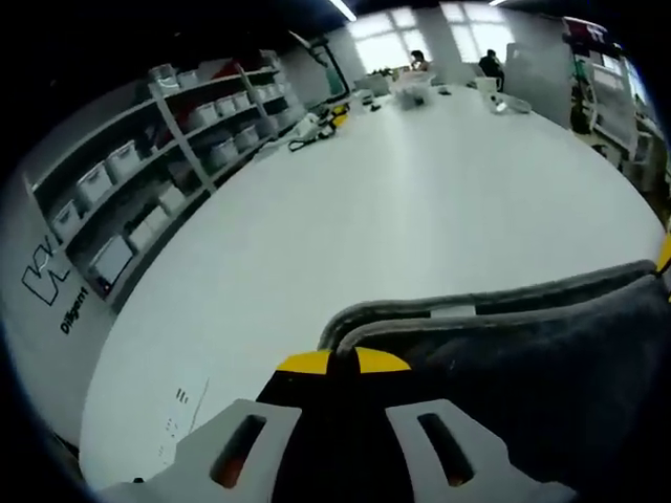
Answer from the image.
Q1. Tell me the distance between the camera and the surface at (521, 264).
[A] 46.6 centimeters [B] 13.0 centimeters [C] 88.4 centimeters [D] 24.6 centimeters
A1. B

Q2. Distance from the surface at (455, 117) to the surface at (249, 341)?
[A] 30.6 centimeters [B] 60.8 centimeters [C] 120.7 centimeters
A2. B

Q3. Nearer to camera: the surface at (496, 267), or the surface at (455, 117)?
[A] the surface at (455, 117) [B] the surface at (496, 267)
A3. B

Q4. Does the camera see the surface at (374, 65) from a shorter distance than the surface at (249, 341)?
[A] Yes [B] No
A4. B

Q5. For this image, is the camera closer to the surface at (478, 134) or not, when compared with the surface at (151, 232)?
[A] Yes [B] No
A5. A

Q6. Give an estimate of the distance between the surface at (151, 232) and the surface at (521, 264).
[A] 93.2 centimeters [B] 229.4 centimeters [C] 59.4 centimeters [D] 146.2 centimeters
A6. B

